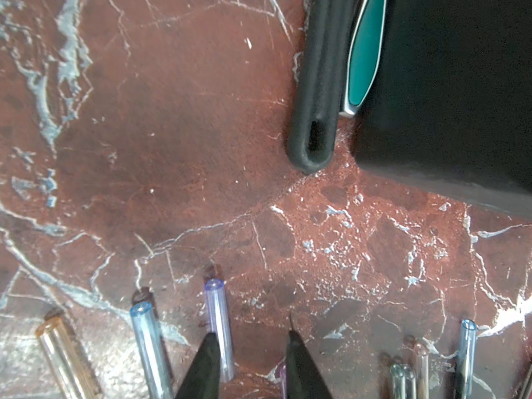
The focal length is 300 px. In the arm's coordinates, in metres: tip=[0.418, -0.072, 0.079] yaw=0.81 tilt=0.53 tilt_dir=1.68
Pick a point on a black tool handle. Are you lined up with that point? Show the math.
Black tool handle: at (321, 82)
Going straight down, the gripper lands at: (211, 277)
Offset right in the image ≈ 0.052 m
Offset up in the image ≈ 0.089 m
Image right, in the arm's axes = (cos(yaw), sin(yaw)) = (cos(0.81), sin(0.81)) = (0.689, 0.724)
Image up, in the arm's axes = (-sin(yaw), cos(yaw)) = (-0.724, 0.689)
Move = offset right × image right + offset up × image up = 0.052 × (0.689, 0.724) + 0.089 × (-0.724, 0.689) = (-0.029, 0.099) m
Goal = tip + move = (0.418, -0.072) + (-0.029, 0.099) = (0.389, 0.027) m
Length of the move = √((-0.029)² + 0.099²) = 0.103 m
Lined up (within 0.02 m)? 0.103 ≥ 0.02, so no
